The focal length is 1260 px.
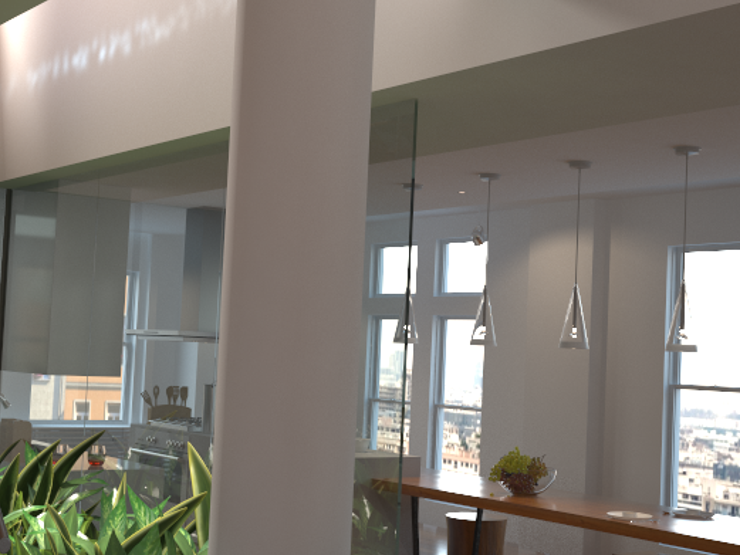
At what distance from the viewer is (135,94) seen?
17.3 feet

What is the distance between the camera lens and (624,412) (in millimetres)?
9245

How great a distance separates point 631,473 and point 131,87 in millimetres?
5298

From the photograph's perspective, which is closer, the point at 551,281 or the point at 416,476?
the point at 416,476

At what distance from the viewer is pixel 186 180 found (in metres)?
5.17

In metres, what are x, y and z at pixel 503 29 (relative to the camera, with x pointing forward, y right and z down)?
(3.41, 0.36, -0.67)

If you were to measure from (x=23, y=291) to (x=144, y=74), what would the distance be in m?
1.84

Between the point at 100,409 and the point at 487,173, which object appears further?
the point at 487,173

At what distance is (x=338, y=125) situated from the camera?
2.83 m

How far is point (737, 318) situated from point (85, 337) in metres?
4.73

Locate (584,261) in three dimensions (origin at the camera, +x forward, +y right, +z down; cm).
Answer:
(951, 162, -12)

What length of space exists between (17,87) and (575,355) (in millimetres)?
4808

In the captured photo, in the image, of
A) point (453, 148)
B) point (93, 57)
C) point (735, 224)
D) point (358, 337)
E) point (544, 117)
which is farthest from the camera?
point (735, 224)

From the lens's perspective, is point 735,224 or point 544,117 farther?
point 735,224

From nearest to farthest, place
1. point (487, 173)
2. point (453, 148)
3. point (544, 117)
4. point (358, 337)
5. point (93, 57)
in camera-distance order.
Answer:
point (358, 337) → point (544, 117) → point (453, 148) → point (93, 57) → point (487, 173)

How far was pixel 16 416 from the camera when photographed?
257 inches

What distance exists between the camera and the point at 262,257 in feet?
9.17

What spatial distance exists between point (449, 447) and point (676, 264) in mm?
2895

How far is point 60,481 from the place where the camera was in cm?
523

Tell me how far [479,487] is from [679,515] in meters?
1.37

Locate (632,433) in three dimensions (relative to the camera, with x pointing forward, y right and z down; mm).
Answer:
(9163, 1915, 1138)

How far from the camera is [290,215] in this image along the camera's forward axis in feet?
9.15

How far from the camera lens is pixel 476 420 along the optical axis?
1069cm
